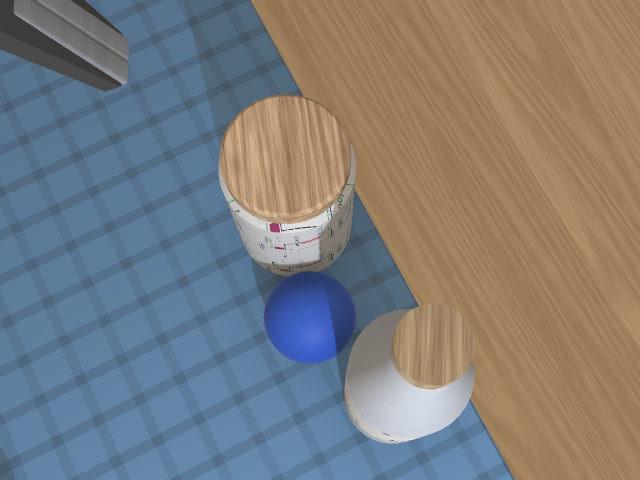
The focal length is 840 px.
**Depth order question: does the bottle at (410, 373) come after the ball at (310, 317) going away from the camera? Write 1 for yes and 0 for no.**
0

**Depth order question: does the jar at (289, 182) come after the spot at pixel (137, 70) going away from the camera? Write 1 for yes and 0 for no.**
0

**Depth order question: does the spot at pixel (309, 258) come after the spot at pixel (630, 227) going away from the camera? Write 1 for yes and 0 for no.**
0

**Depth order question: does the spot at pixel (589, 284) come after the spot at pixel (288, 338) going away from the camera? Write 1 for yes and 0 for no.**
1

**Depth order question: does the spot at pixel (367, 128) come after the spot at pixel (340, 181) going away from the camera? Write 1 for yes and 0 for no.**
1

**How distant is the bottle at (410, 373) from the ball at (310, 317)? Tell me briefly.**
Approximately 18.6 centimetres.

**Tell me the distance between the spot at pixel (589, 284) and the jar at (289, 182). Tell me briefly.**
Somewhere around 112.5 centimetres.

